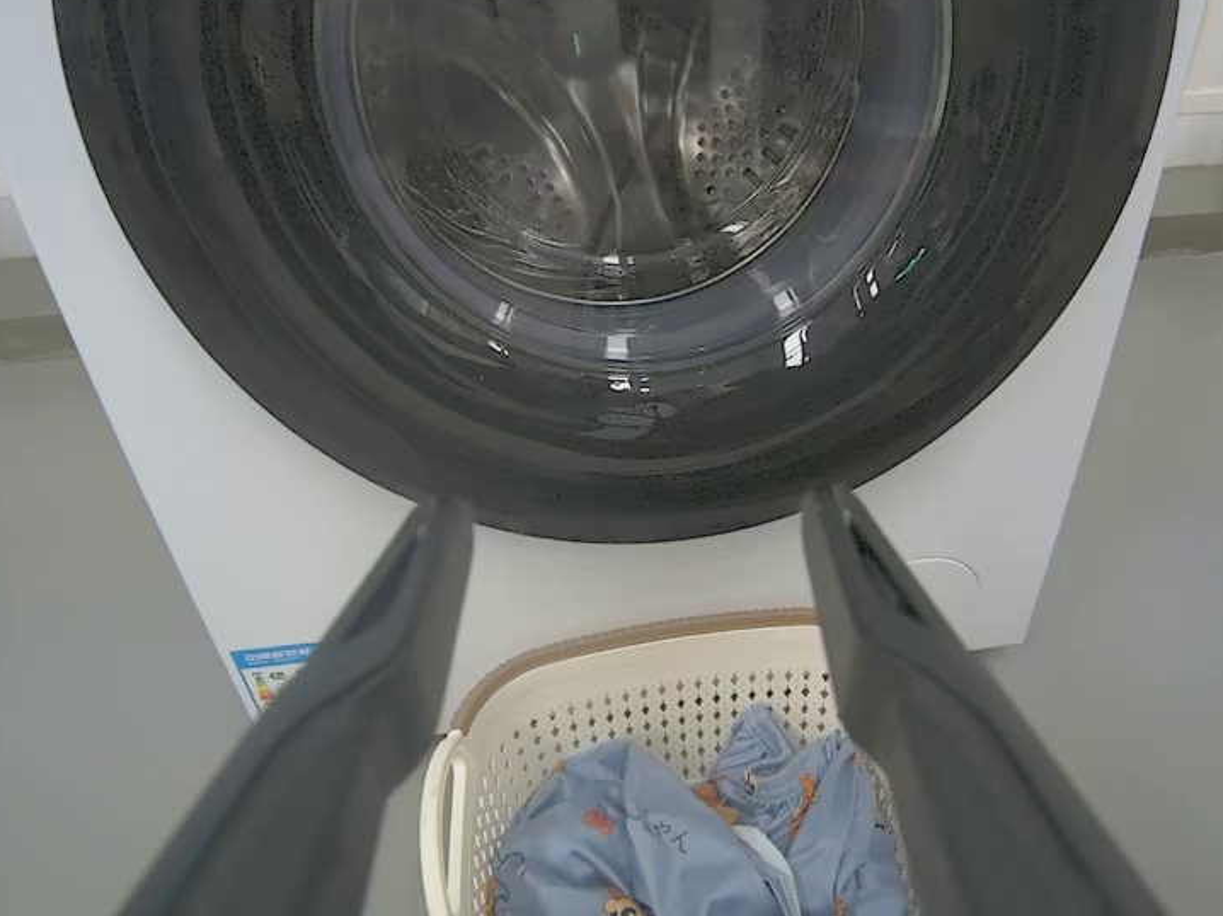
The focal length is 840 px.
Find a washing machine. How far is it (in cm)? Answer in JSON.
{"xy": [574, 109], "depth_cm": 43.4}
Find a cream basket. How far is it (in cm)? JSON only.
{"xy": [651, 685], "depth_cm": 54.8}
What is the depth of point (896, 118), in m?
0.436
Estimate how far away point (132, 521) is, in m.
0.848
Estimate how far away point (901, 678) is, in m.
0.082
